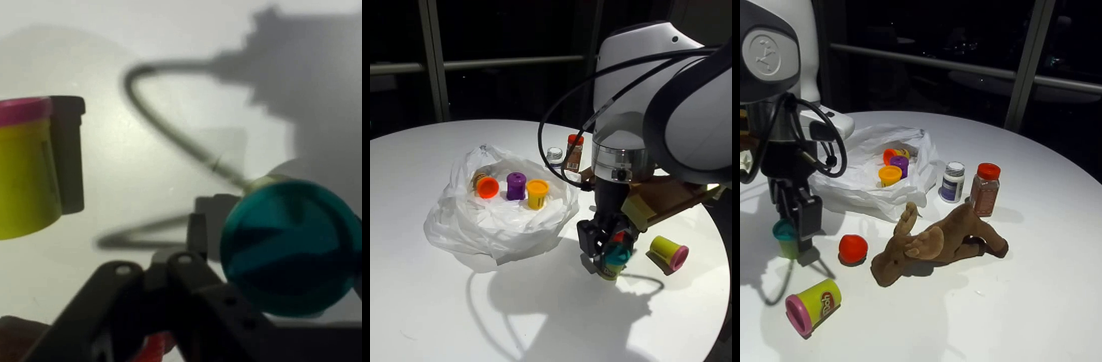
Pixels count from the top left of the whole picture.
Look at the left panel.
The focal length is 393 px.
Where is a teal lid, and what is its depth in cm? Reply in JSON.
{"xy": [285, 218], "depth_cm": 14.5}
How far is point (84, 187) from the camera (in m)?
0.198
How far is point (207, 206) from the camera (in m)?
0.196
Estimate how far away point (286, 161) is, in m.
0.188
